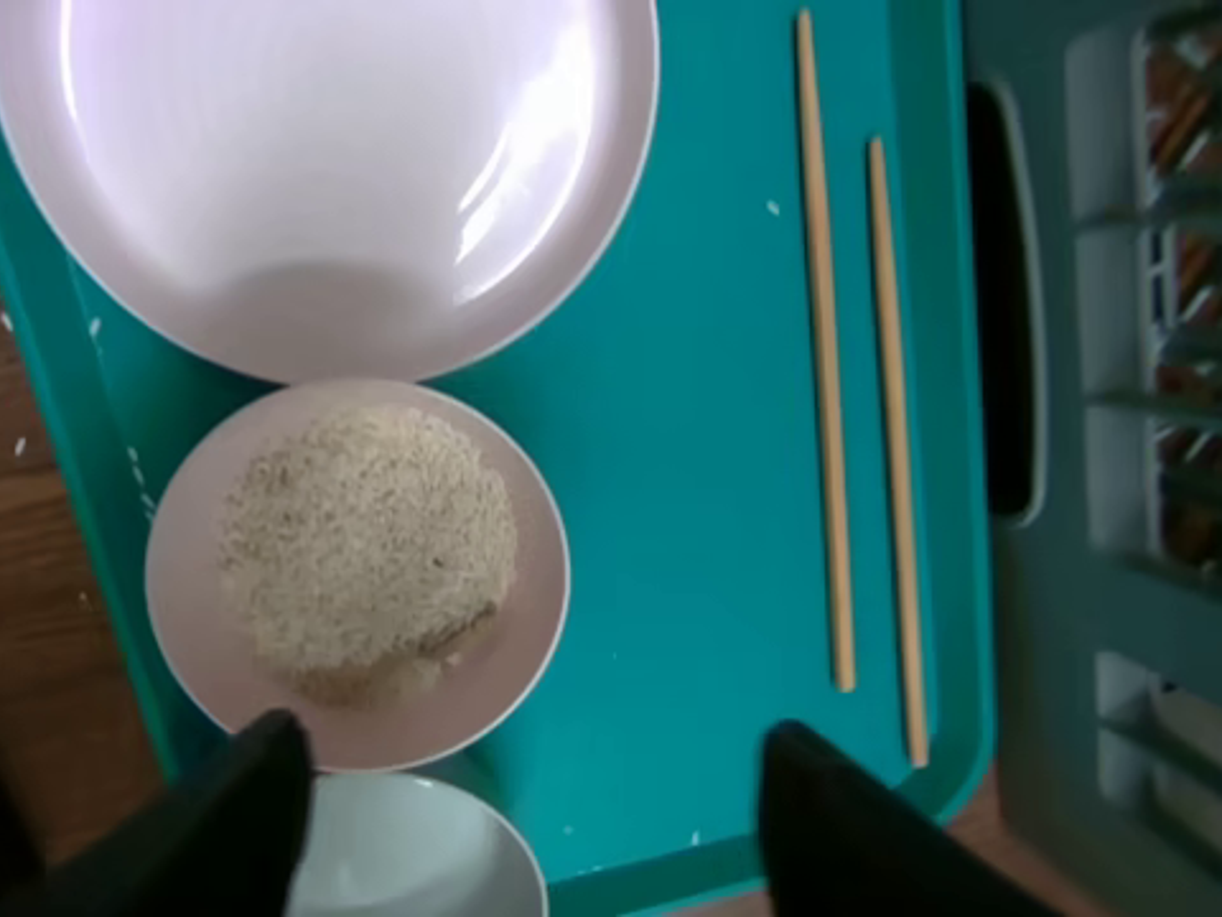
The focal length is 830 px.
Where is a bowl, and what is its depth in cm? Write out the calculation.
Position in the image: (334, 174)
Edge pixels: (31, 191), (632, 191)
Apparent size = 632 - 31 = 601 px
True size ≈ 17.2 cm
Distance from the camera = focal length · true size / apparent size = 830 · 17.2 / 601 = 23.8 cm
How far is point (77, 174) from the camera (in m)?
0.239
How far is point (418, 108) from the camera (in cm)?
25.1
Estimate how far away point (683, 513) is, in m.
0.297
